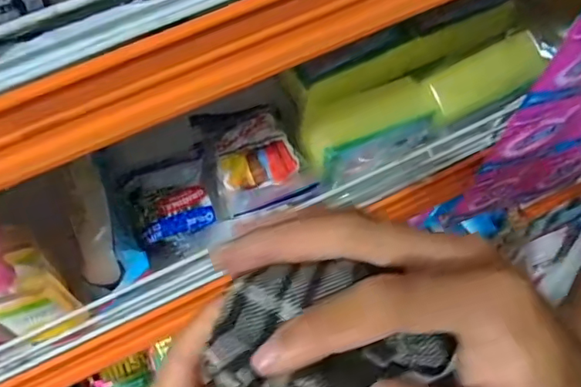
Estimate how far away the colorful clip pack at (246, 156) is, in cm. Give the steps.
Endpoints: (210, 200), (315, 176)
Actual size: about 8.7 cm
Apparent size = sqrt((315 - 210)^2 + (200 - 176)^2) = 108 px
Focal length: about 540 px
Depth = focal length * actual size / apparent size = 540 * 8.7 / 108 = 43.5 cm
